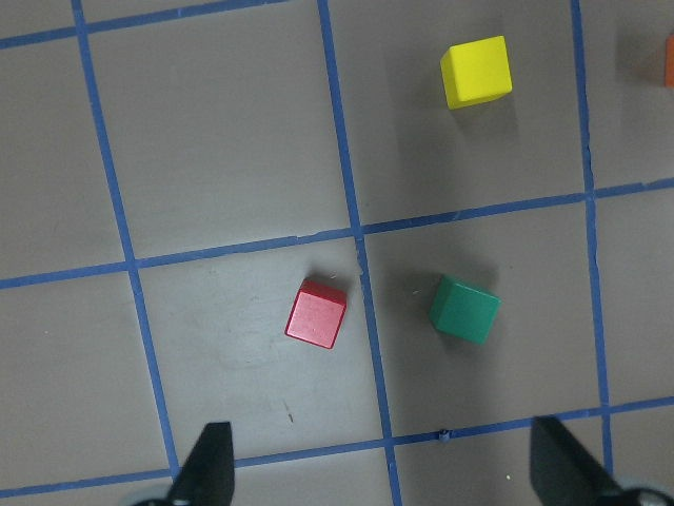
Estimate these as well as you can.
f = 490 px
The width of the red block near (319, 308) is 1.9 in.
